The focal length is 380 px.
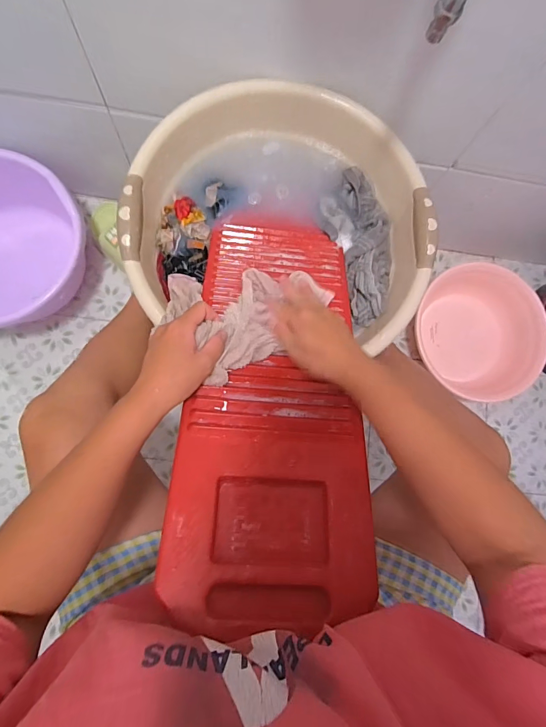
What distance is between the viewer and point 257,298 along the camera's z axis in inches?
18.86

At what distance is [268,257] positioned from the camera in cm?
54.4

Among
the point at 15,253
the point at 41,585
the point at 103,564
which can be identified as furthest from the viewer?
the point at 15,253

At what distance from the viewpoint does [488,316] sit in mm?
974

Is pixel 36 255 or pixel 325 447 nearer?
pixel 325 447

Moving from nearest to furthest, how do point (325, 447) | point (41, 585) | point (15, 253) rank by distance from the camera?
1. point (41, 585)
2. point (325, 447)
3. point (15, 253)

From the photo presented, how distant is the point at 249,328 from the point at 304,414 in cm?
11.8

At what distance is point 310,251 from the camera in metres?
0.560

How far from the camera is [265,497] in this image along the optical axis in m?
0.378

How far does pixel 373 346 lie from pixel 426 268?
133 millimetres

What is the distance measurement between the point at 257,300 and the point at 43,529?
0.321m

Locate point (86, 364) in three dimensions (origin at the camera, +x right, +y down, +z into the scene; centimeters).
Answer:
(-29.6, 0.1, 60.4)

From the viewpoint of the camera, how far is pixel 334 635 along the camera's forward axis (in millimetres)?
261

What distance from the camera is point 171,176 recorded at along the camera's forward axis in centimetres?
55.3

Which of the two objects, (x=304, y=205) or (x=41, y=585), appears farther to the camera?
(x=304, y=205)

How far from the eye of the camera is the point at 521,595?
264 millimetres

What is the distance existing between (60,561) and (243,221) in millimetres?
479

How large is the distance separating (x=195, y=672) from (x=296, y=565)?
0.124 metres

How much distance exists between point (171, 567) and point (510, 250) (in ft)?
3.715

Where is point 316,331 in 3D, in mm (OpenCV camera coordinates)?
(44, -32, 389)

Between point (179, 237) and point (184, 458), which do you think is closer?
point (184, 458)

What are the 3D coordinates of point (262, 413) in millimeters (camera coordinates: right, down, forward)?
(-12, 53, 409)

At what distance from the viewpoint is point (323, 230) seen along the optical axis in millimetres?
581
